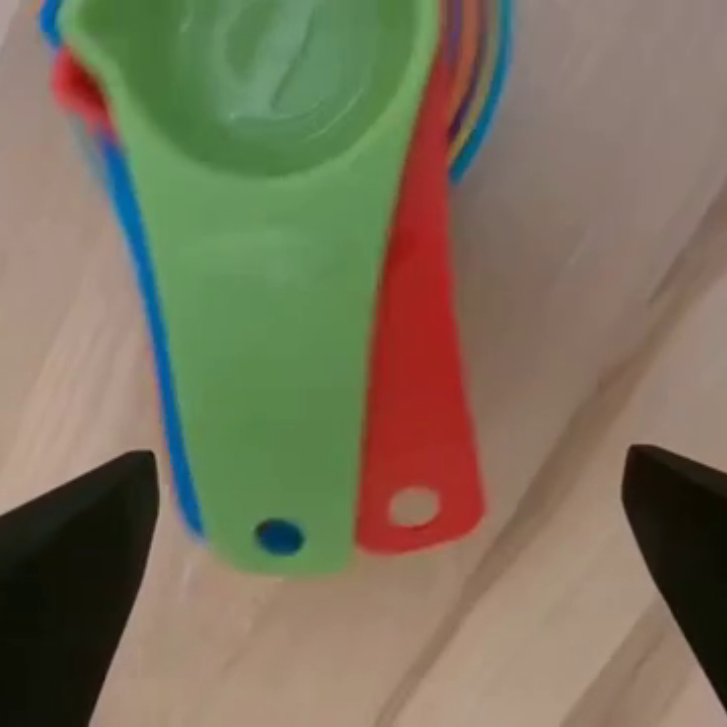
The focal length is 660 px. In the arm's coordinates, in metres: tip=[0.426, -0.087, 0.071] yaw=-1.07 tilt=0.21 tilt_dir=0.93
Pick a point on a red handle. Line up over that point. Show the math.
Red handle: pixel (417, 406)
Spot straight below the gripper: (396, 460)
Gap right in the image ≈ 0.004 m
Gap up in the image ≈ 0.011 m
Image right, in the arm's axes = (cos(yaw), sin(yaw)) = (cos(-1.07), sin(-1.07)) = (0.480, -0.877)
Image up, in the arm's axes = (-sin(yaw), cos(yaw)) = (0.877, 0.480)
Move = gap right · image right + gap up · image up = 0.004 · (0.480, -0.877) + 0.011 · (0.877, 0.480) = (0.012, 0.002) m
New position = tip + move = (0.426, -0.087) + (0.012, 0.002) = (0.438, -0.085) m
Distance to move = √(0.012² + 0.002²) = 0.012 m
Lined up before the move (within 0.02 m)? 0.012 < 0.02, so yes
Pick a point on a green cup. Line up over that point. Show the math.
Green cup: pixel (273, 243)
Spot straight below the gripper: (396, 460)
Gap right in the image ≈ -0.020 m
Gap up in the image ≈ 0.040 m
Image right, in the arm's axes = (cos(yaw), sin(yaw)) = (cos(-1.07), sin(-1.07)) = (0.480, -0.877)
Image up, in the arm's axes = (-sin(yaw), cos(yaw)) = (0.877, 0.480)
Move = gap right · image right + gap up · image up = -0.020 · (0.480, -0.877) + 0.040 · (0.877, 0.480) = (0.025, 0.037) m
New position = tip + move = (0.426, -0.087) + (0.025, 0.037) = (0.451, -0.050) m
Distance to move = √(0.025² + 0.037²) = 0.045 m
Lined up before the move (within 0.02 m)? 0.045 ≥ 0.02, so no
